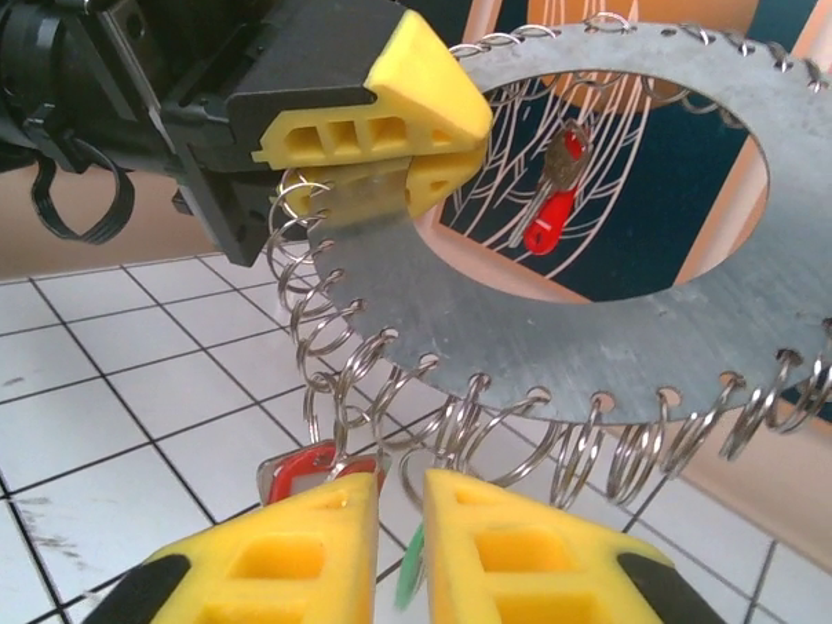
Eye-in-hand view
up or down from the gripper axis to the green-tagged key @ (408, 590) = down
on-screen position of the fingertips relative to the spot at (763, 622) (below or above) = above
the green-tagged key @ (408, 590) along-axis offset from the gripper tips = 16.7 centimeters
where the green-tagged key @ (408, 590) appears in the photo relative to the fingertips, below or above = below
